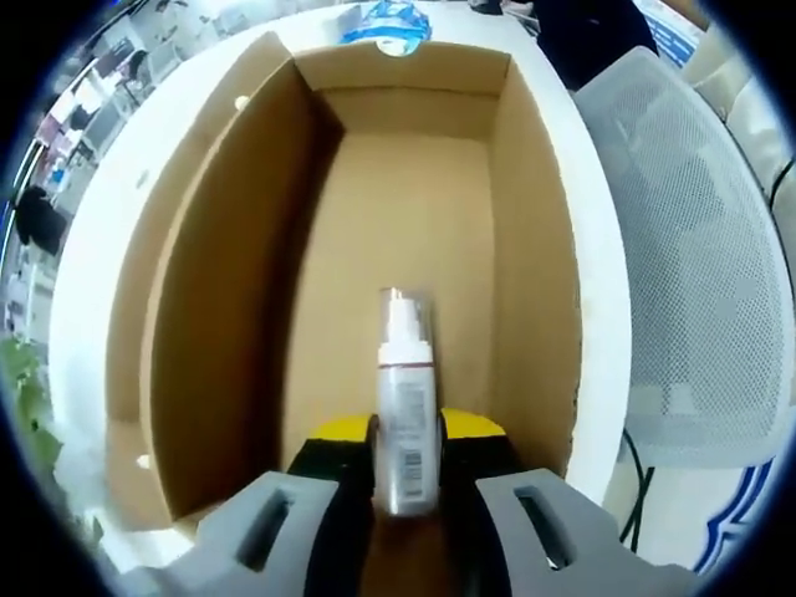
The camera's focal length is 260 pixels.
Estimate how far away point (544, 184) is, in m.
0.094
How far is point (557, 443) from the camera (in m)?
0.065
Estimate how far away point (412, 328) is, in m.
0.115
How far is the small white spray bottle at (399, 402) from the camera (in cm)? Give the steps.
Physical span ≈ 2.5 cm
Endpoints: (378, 402), (437, 402)
Span in the image = 437 - 378 = 59 px
Distance = focal length * physical span / span in the image = 260 * 2.5 / 59 = 11.0 cm
